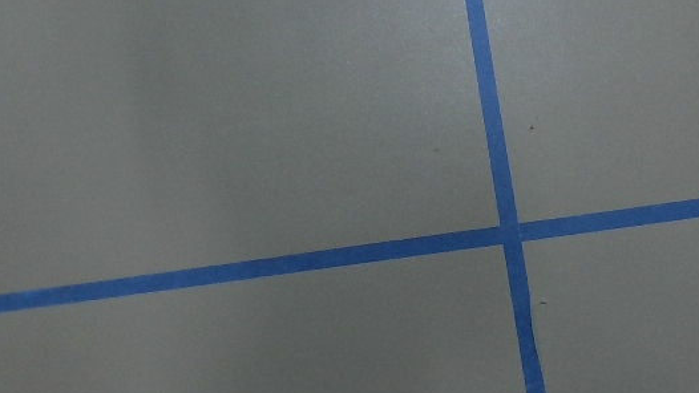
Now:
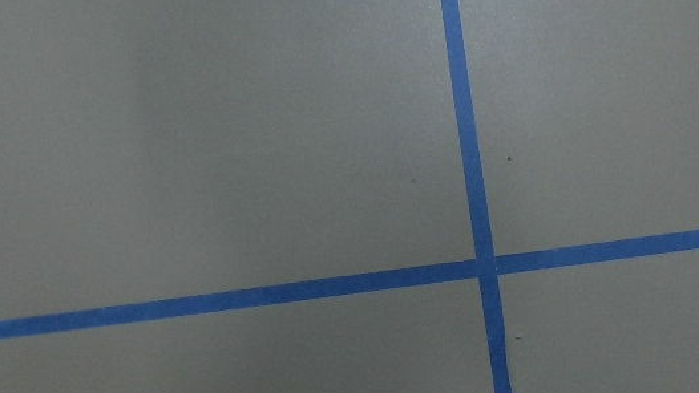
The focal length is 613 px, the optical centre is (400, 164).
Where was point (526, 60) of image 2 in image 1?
[548, 30]
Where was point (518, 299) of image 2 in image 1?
[543, 265]
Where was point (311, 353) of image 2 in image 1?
[337, 321]
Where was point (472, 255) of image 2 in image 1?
[496, 222]
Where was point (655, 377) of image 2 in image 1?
[680, 341]
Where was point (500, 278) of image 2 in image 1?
[524, 244]
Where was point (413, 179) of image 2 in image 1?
[437, 149]
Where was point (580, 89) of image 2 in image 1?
[601, 58]
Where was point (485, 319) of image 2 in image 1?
[510, 285]
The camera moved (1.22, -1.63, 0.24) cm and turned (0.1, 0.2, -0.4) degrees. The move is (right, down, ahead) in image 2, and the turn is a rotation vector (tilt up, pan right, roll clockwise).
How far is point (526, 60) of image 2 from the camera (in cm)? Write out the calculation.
In image 1: (548, 30)
Lens distortion: small
With the camera's turn undone = (548, 30) rotated by (-0.1, -0.2, 0.4) degrees = (547, 32)
Shift in y = 32 - 60 = -28 px
Pixels from centre = 32 - 164 = -132 px
Depth = (focal length · move down - pixels from centre · move ahead) / shift = (613 · (-1.63) - (-132) · 0.24) / (-28) = (-999.19 - (-31.68)) / (-28) = -967.51 / (-28) = 34.6 cm
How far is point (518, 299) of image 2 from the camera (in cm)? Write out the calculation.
In image 1: (543, 265)
Lens distortion: small
With the camera's turn undone = (543, 265) rotated by (-0.1, -0.2, 0.4) degrees = (540, 267)
Shift in y = 267 - 299 = -32 px
Pixels from centre = 267 - 164 = 103 px
Depth = (focal length · move down - pixels from centre · move ahead) / shift = (613 · (-1.63) - 103 · 0.24) / (-32) = (-999.19 - 24.72) / (-32) = -1023.91 / (-32) = 32.0 cm
